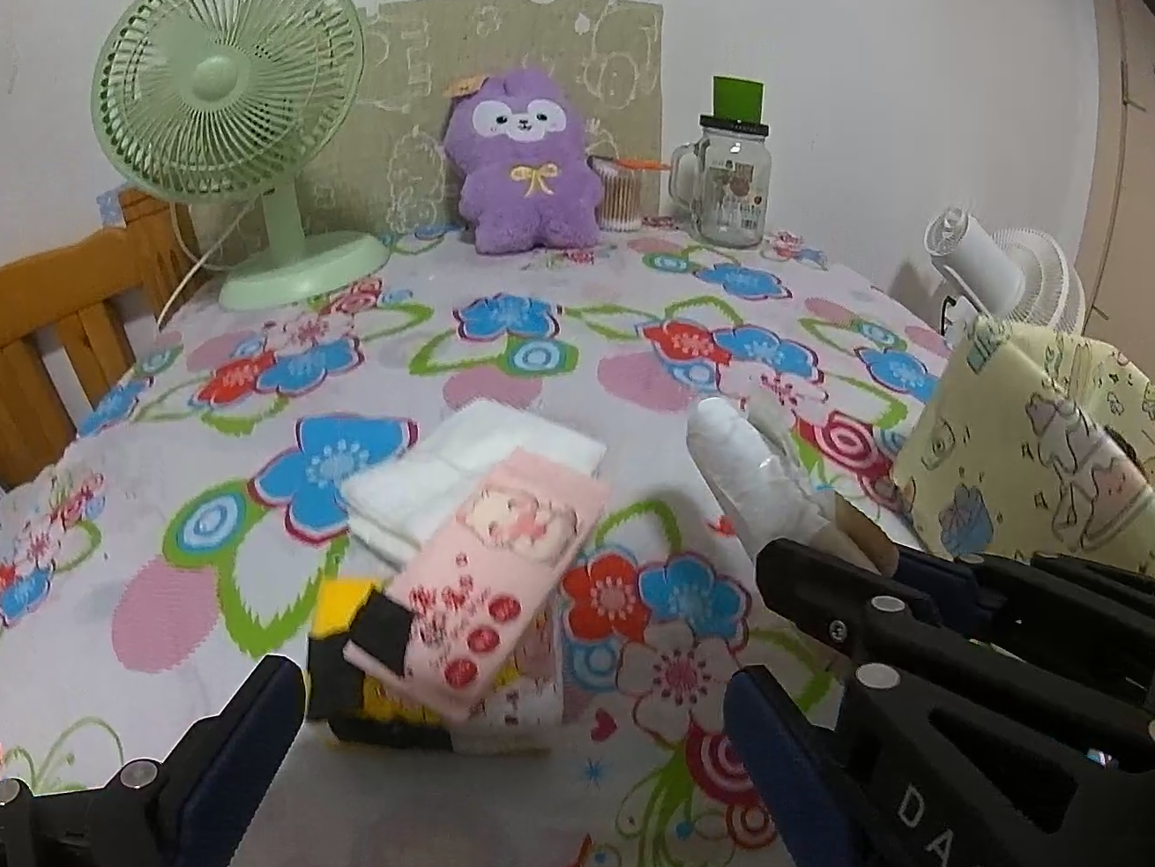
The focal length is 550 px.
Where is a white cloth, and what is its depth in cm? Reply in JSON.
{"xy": [399, 501], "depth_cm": 19.3}
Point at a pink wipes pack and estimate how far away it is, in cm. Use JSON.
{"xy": [478, 580], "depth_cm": 15.0}
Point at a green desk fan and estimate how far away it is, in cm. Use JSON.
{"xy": [248, 102], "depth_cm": 26.7}
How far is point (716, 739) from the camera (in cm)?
14.5
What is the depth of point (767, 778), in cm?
7.9
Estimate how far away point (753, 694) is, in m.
0.091
